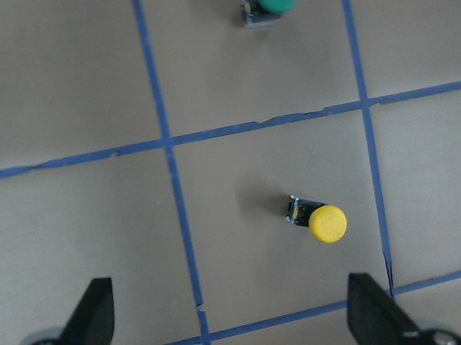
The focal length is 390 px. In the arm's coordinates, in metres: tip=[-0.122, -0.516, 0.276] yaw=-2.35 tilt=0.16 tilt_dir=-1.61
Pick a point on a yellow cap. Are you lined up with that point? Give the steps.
Yellow cap: pixel (327, 221)
Going straight down, the gripper lands at: (181, 196)
Gap right in the image ≈ 0.135 m
Gap up in the image ≈ -0.019 m
Image right, in the arm's axes = (cos(yaw), sin(yaw)) = (cos(-2.35), sin(-2.35)) = (-0.703, -0.711)
Image up, in the arm's axes = (-sin(yaw), cos(yaw)) = (0.711, -0.703)
Move = gap right × image right + gap up × image up = 0.135 × (-0.703, -0.711) + (-0.019) × (0.711, -0.703) = (-0.108, -0.083) m
Target = tip + move = (-0.122, -0.516) + (-0.108, -0.083) = (-0.230, -0.599) m
Distance to move = √((-0.108)² + (-0.083)²) = 0.136 m
Lined up (within 0.02 m)? 0.136 ≥ 0.02, so no
